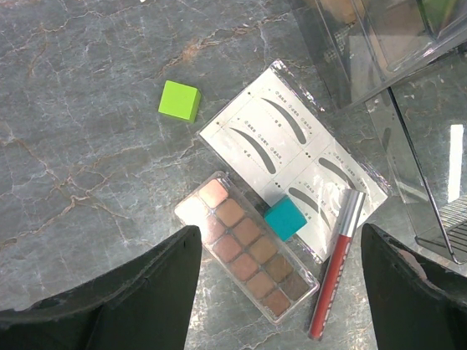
(1) Which side edge of the image is the green cube at 181,95 not nearer to than the brown eyeshadow palette, left or right?
Solution: right
(2) From the camera's view, does putting your hand on the right side of the teal cube at 284,218 and pushing move the teal cube at 284,218 toward the green cube at 181,95?
Solution: yes
